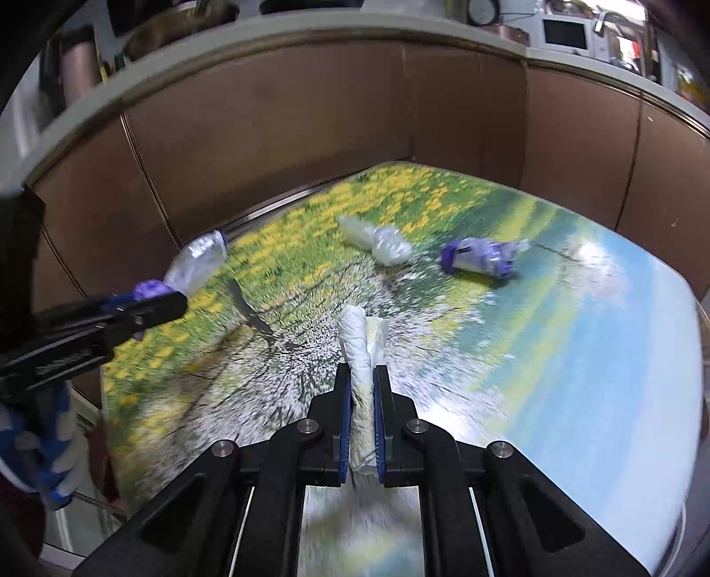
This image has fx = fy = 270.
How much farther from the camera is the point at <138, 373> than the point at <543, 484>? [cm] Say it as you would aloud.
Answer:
Seventeen centimetres.
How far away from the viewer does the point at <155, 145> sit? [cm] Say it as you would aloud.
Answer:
Thirty-one centimetres.
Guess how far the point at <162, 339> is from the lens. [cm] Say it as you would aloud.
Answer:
Twenty-four centimetres.
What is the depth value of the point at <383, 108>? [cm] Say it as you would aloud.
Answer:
Forty-nine centimetres.
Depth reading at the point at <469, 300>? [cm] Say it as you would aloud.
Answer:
Twenty-two centimetres.
